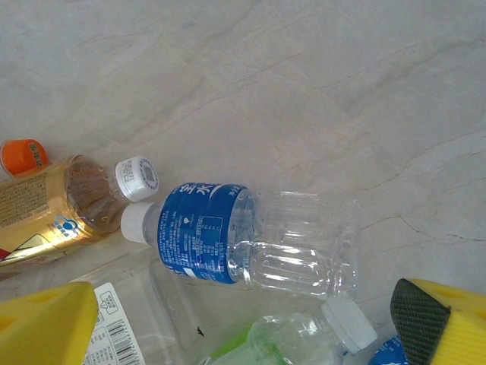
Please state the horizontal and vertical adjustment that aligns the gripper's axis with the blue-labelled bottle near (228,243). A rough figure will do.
Go 1 cm to the left and 3 cm down.
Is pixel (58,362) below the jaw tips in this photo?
Yes.
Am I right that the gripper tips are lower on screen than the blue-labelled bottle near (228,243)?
Yes.
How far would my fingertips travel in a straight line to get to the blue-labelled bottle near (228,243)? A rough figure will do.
Something like 8 cm.
